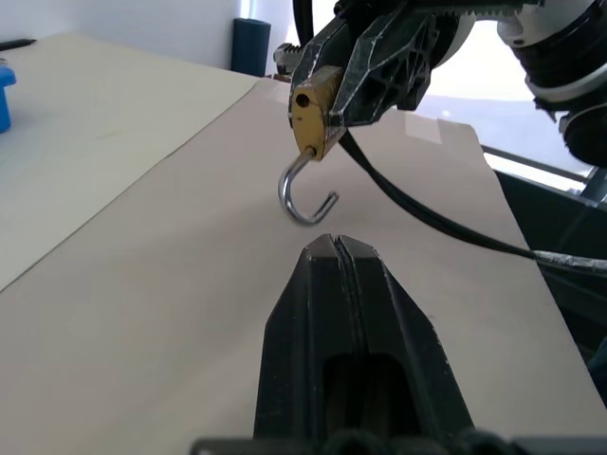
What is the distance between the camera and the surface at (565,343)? around 0.280 meters
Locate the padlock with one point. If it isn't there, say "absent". (312,118)
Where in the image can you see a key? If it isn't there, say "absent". absent
